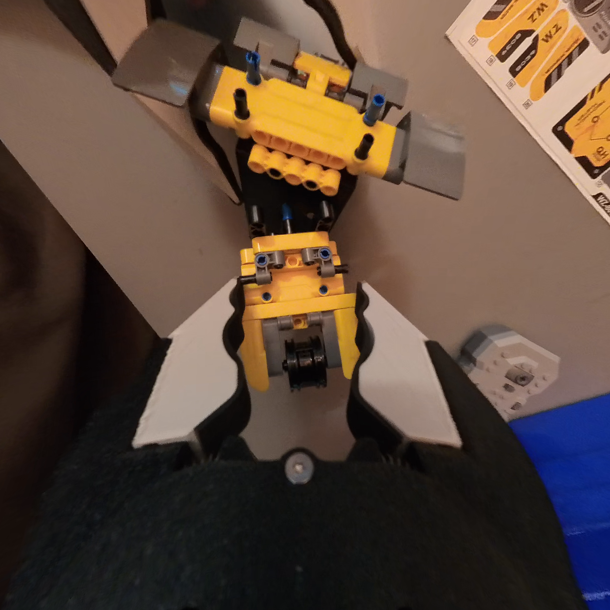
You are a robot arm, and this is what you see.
Pixel [503, 441] has a depth from the camera of 6 centimeters.
Pixel [39, 304] sits 21 centimeters from the camera.
The distance between the lens and pixel [558, 29] is 16 centimeters.
The segment joining pixel [503, 441] and pixel [34, 221] has a length of 35 centimeters.
Seen from the camera, pixel [34, 221] lies at a depth of 23 centimeters.
From the lens, pixel [418, 149] is about 10 centimeters away.
